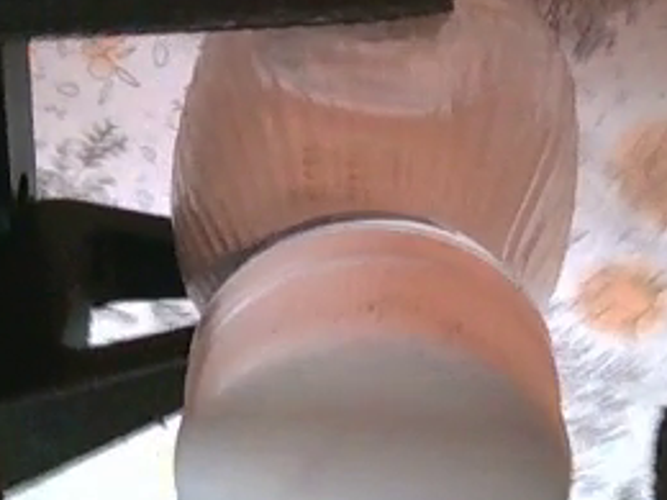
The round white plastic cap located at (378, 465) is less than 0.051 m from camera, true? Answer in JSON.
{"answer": false}
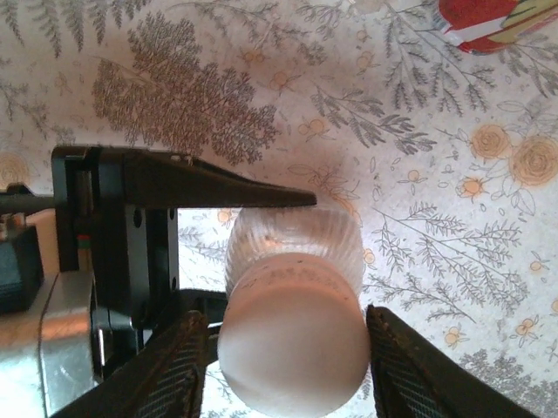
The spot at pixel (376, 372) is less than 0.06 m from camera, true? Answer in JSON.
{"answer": false}
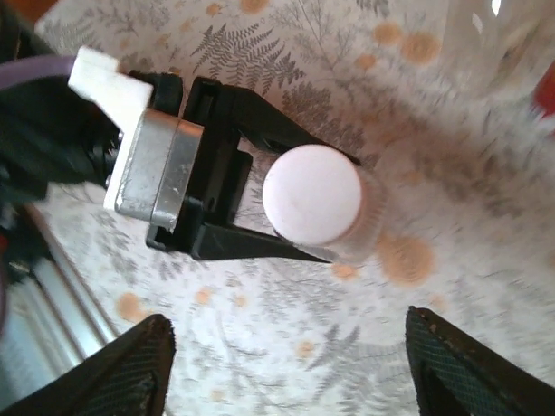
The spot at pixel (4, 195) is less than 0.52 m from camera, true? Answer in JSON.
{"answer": true}
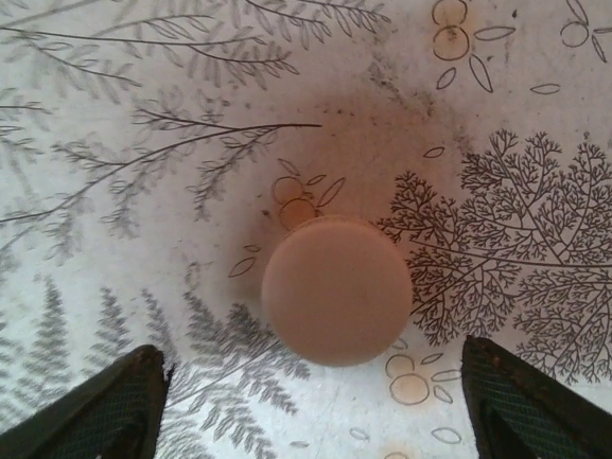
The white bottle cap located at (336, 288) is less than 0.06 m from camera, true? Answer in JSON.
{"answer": false}
